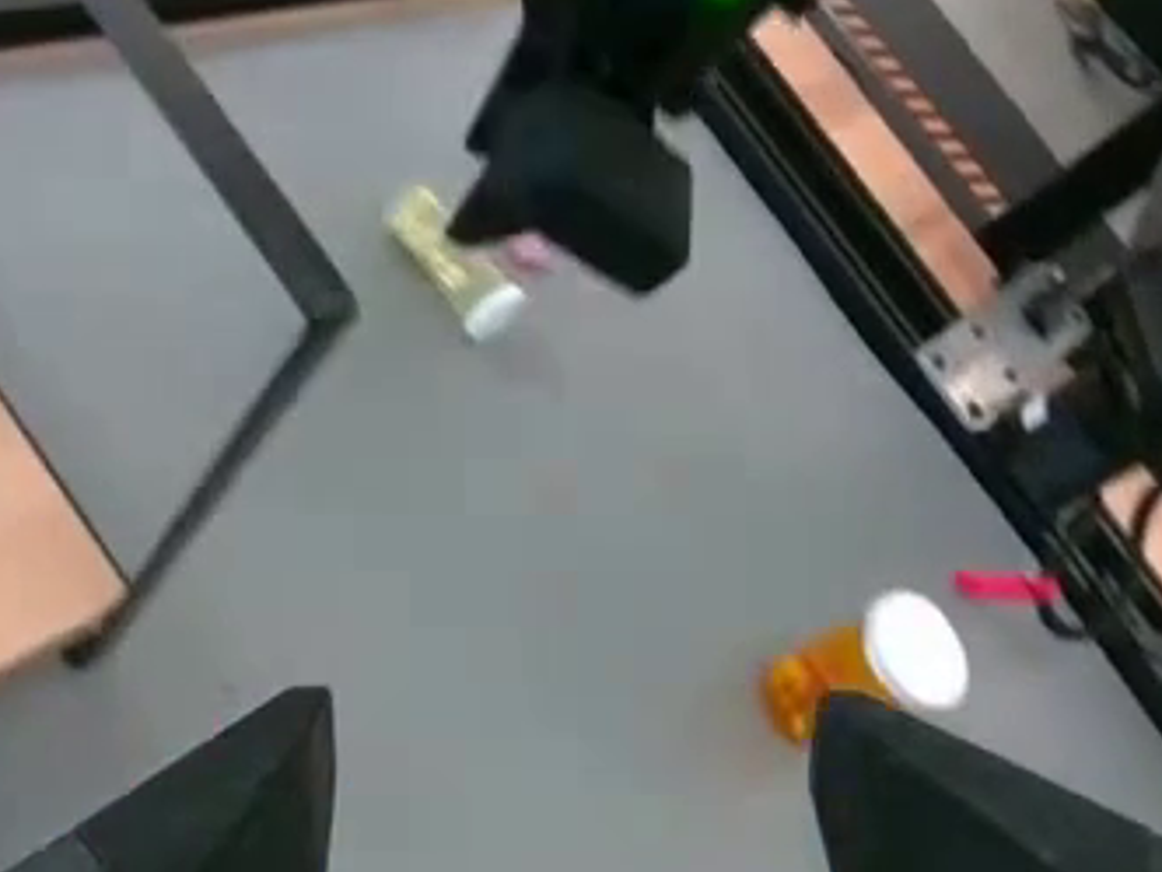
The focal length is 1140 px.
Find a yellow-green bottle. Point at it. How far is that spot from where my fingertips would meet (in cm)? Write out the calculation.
Where the fingertips would meet: at (580, 737), depth ~ 11.0 cm
Yellow-green bottle: at (477, 285), depth ~ 45.5 cm
Forward = object depth - fingertip depth = 45.5 - 11.0 = 34.5 cm
Right of the fingertips ~ -0.9 cm
Down from the fingertips ~ -12.1 cm
Total distance = sqrt(forward**2 + right**2 + down**2) = sqrt(34.5**2 + (-0.9)**2 + (-12.1)**2) = 36.6 cm
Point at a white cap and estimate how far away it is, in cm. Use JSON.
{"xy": [911, 646], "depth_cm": 40.8}
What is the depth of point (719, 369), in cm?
52.3
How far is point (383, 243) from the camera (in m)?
0.455
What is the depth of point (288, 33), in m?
0.479
